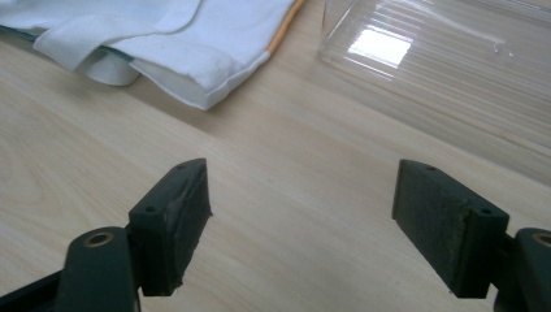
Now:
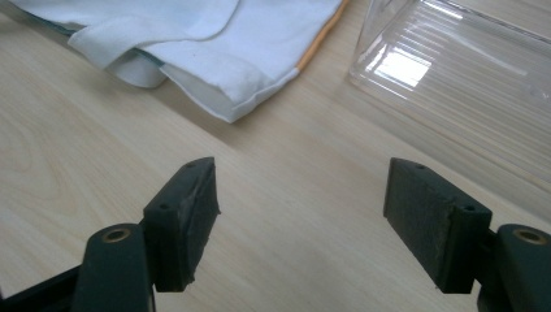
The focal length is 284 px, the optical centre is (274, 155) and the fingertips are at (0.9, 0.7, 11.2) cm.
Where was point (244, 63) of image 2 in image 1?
[214, 51]
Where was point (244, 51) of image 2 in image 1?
[214, 39]
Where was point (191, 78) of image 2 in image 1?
[162, 70]
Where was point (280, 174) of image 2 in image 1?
[259, 155]
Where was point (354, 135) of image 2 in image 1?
[329, 111]
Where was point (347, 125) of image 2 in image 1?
[321, 102]
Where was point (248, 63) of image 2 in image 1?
[218, 50]
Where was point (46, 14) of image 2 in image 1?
[10, 23]
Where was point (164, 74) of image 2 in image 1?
[135, 70]
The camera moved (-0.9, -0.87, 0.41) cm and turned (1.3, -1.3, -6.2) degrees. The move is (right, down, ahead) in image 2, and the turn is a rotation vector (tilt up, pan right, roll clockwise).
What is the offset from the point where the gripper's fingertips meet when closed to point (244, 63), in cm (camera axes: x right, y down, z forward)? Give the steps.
In image 1: (214, 51)
Lens distortion: small
Without the rotation = (214, 51) rotated by (-1.3, 1.3, 6.2) degrees = (232, 53)
Parallax in x = 232 - 244 = -12 px
Pixels from centre = 232 - 274 = -42 px
Depth = (focal length * move right - pixels from centre * move ahead) / parallax = (284 * (-0.9) - (-42) * 0.41) / (-12) = (-255.6 - (-17.22)) / (-12) = -238.38 / (-12) = 19.9 cm
Right of the camera = (x - centre x) * depth / focal length = (244 - 274) * 19.9 / 284 = -2.1 cm
Down from the camera = (y - centre y) * depth / focal length = (63 - 155) * 19.9 / 284 = -6.4 cm
From the fingertips = (right, down, depth) - fingertips = (-2.1, -6.4, 19.9) - (0.9, 0.7, 11.2) = (-3.0, -7.1, 8.7) cm
Between the fingers? no
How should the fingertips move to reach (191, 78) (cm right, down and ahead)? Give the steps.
In image 1: (162, 70)
Lens distortion: small
Without the rotation = (162, 70) rotated by (-1.3, 1.3, 6.2) degrees = (179, 67)
Parallax in x = 179 - 191 = -12 px
Pixels from centre = 179 - 274 = -95 px
Depth = (focal length * move right - pixels from centre * move ahead) / parallax = (284 * (-0.9) - (-95) * 0.41) / (-12) = (-255.6 - (-38.95)) / (-12) = -216.65 / (-12) = 18.1 cm
Right of the camera = (x - centre x) * depth / focal length = (191 - 274) * 18.1 / 284 = -5.3 cm
Down from the camera = (y - centre y) * depth / focal length = (78 - 155) * 18.1 / 284 = -4.9 cm
From the fingertips = (right, down, depth) - fingertips = (-5.3, -4.9, 18.1) - (0.9, 0.7, 11.2) = (-6.2, -5.6, 6.9) cm
Between the fingers? no
